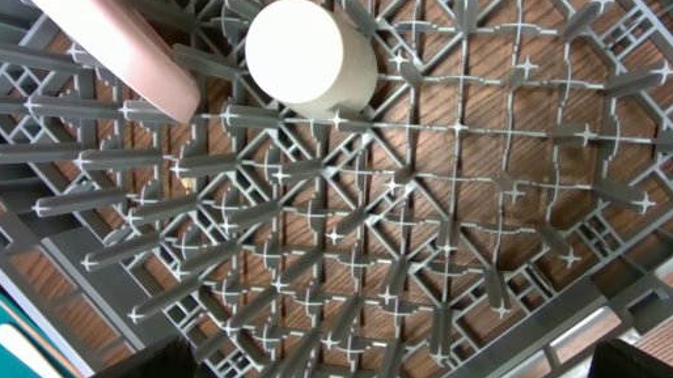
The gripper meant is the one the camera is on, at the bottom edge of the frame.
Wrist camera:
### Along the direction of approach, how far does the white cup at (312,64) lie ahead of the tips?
17.8 cm.

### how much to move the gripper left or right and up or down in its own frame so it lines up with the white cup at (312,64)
Left 4.6 cm, up 4.4 cm.

